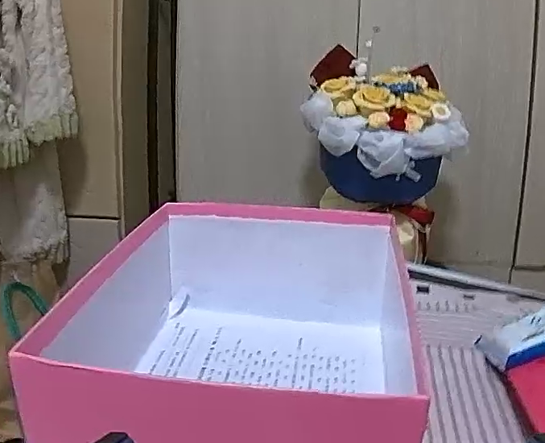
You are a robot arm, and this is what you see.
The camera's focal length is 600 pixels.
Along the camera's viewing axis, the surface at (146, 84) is 1.41 m out.
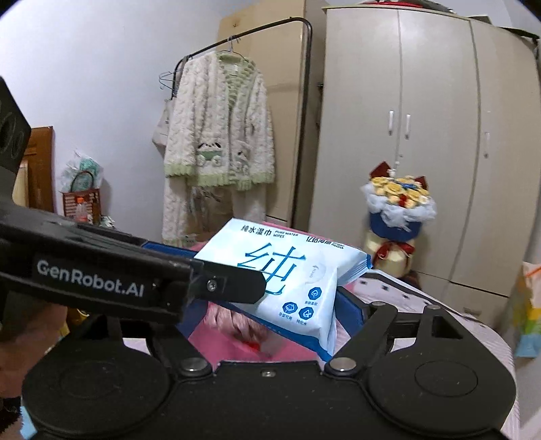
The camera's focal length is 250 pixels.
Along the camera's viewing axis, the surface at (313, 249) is 0.16 m out.
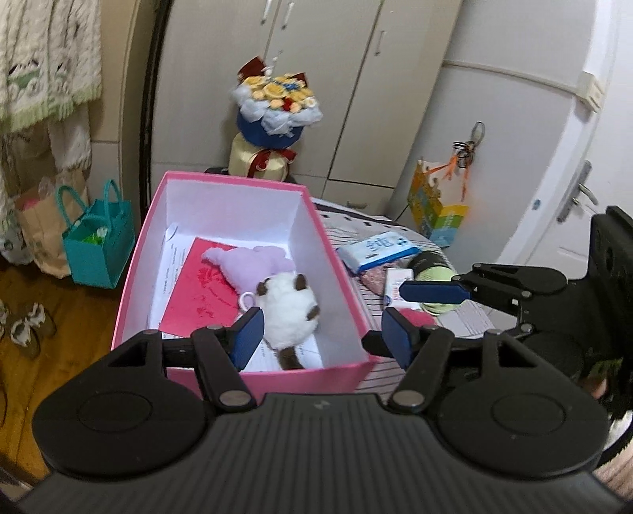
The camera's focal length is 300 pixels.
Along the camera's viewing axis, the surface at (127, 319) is 0.20 m out.
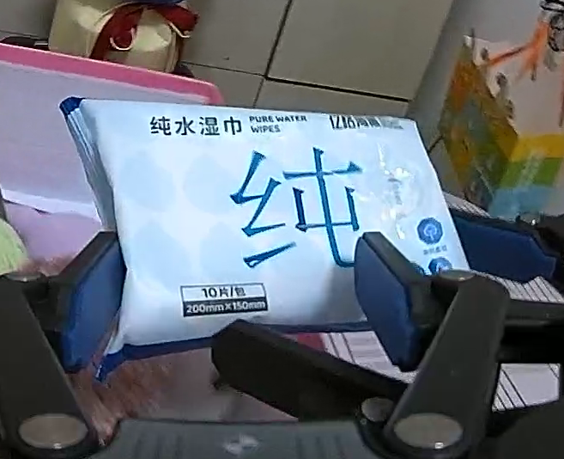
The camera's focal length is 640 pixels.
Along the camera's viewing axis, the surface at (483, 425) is 0.07 m out.
